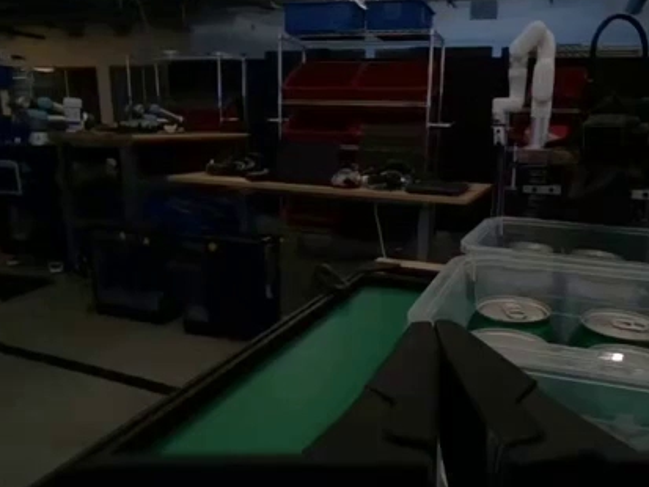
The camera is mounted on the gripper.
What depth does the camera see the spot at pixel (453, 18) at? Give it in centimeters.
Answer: The depth is 452.2 cm.
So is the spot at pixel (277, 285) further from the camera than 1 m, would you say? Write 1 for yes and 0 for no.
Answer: 1
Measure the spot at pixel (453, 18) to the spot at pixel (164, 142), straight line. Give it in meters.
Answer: Just about 2.797 m.
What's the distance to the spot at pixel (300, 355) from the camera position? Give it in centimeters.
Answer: Around 57.9 cm.
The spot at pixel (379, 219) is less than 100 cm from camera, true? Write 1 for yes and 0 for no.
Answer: 0
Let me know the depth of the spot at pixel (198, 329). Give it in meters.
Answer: The camera is 2.807 m from the spot at pixel (198, 329).
